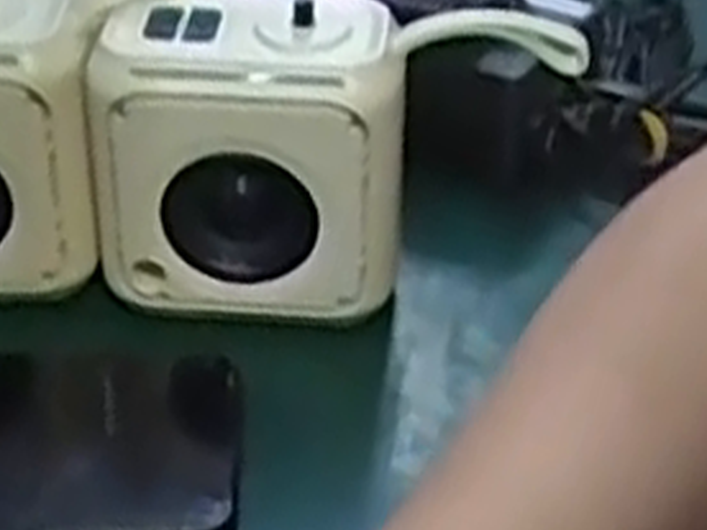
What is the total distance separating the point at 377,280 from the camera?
0.48 metres

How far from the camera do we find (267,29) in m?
0.45

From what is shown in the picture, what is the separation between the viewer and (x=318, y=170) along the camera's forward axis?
449mm

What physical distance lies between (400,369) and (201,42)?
11.2 cm

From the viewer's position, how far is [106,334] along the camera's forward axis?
493 mm

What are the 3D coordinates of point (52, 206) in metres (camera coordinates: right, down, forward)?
(-0.089, -0.017, 0.470)

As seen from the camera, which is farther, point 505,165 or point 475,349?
point 505,165

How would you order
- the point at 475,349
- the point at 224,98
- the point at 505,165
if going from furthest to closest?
the point at 505,165
the point at 475,349
the point at 224,98

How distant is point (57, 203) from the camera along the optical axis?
0.47 meters

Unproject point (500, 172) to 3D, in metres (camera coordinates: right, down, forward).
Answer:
(0.050, -0.031, 0.546)

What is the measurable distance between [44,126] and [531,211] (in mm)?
178

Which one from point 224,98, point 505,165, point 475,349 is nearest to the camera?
point 224,98

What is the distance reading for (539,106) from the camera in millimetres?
535

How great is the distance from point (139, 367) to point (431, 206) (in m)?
0.11

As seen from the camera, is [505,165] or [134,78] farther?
[505,165]

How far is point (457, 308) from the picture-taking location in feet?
1.64

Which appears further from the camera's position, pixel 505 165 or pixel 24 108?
pixel 505 165

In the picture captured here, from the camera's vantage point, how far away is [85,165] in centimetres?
46.0

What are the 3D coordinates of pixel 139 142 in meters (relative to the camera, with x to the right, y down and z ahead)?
(-0.061, -0.035, 0.452)

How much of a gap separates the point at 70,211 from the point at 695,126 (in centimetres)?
22.5

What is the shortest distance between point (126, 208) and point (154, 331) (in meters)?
0.04

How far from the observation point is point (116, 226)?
0.47 meters

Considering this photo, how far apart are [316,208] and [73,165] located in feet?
0.24
